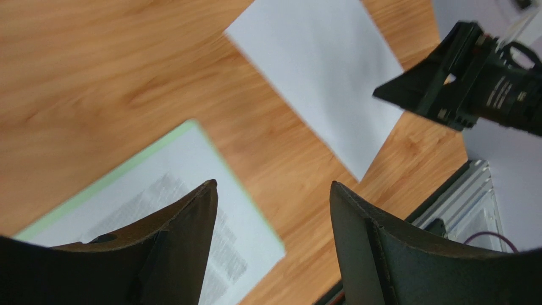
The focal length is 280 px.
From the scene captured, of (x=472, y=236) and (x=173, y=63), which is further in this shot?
(x=472, y=236)

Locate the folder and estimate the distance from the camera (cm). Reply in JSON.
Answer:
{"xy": [127, 167], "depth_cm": 28.7}

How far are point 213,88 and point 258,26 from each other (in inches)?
4.03

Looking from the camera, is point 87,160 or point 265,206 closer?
point 87,160

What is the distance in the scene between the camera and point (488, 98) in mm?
282

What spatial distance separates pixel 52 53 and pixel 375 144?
43.8 centimetres

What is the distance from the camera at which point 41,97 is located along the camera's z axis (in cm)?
25.0

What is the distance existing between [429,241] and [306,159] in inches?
12.62

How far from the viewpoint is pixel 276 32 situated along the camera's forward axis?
362 mm

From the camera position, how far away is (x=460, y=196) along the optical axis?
58.2cm

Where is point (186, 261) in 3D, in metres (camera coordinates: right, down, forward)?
(-0.031, 0.038, 0.097)

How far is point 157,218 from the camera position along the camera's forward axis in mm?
92

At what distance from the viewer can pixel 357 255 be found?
0.10 m

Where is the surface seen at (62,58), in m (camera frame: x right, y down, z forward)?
(-0.200, -0.091, 0.255)

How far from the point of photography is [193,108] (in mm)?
316

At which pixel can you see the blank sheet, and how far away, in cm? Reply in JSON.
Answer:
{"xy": [324, 63], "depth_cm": 40.2}

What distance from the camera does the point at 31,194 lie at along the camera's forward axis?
25.1 cm

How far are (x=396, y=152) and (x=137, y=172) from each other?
414 mm

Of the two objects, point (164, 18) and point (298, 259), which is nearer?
point (164, 18)
